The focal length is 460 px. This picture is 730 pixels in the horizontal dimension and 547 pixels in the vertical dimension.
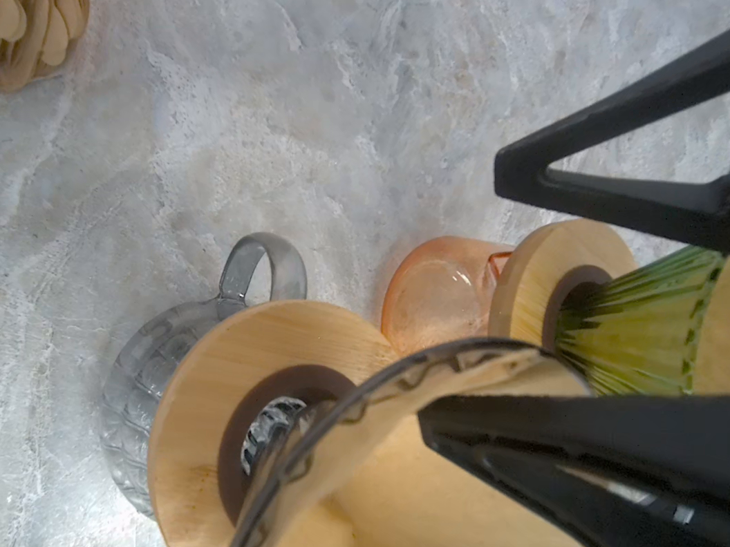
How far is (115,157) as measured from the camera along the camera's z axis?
0.214 metres

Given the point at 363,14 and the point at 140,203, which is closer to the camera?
the point at 140,203

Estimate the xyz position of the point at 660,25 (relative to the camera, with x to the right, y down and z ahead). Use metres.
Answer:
(0.234, -0.188, 0.485)

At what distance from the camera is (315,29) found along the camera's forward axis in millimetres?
284

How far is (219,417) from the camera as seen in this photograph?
134 mm

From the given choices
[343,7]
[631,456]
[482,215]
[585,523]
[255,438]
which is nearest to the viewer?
[631,456]

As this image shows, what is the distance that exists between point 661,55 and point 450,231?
271mm

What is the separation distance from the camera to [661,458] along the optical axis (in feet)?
0.262

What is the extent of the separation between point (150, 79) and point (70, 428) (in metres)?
0.169

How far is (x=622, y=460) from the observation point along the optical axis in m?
0.084

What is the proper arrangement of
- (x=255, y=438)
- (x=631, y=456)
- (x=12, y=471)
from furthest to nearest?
(x=12, y=471), (x=255, y=438), (x=631, y=456)

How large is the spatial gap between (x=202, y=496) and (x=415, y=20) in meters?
0.300

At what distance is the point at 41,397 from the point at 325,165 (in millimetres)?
197

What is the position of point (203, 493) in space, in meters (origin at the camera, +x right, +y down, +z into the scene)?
(-0.049, 0.063, 0.130)

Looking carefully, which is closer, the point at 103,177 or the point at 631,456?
the point at 631,456

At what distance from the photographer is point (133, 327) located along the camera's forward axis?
0.709 feet

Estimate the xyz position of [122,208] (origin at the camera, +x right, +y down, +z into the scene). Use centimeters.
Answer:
(-12.1, -3.1, 21.5)

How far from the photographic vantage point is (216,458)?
132 mm

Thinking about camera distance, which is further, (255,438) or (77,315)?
(77,315)

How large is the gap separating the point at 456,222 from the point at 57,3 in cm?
26.1

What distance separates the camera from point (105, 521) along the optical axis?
203 mm

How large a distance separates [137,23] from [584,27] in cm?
34.1

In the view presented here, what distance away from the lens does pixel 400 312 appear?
0.301 meters
